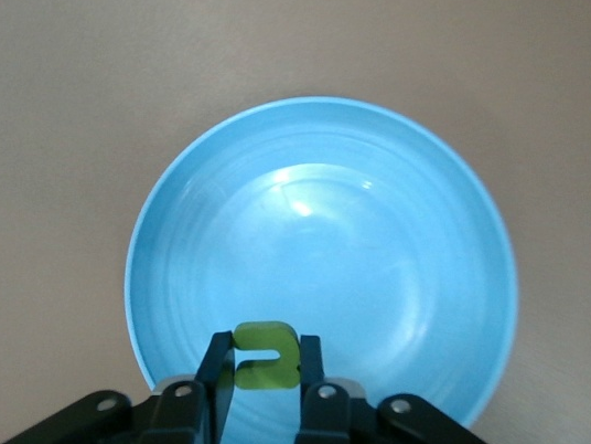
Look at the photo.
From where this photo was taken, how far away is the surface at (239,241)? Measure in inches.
9.4 in.
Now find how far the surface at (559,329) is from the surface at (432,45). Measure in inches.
6.8 in.
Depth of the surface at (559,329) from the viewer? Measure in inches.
9.2 in.
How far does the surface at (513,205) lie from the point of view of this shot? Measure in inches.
9.3 in.
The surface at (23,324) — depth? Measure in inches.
10.0 in.
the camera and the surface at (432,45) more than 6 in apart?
Yes.
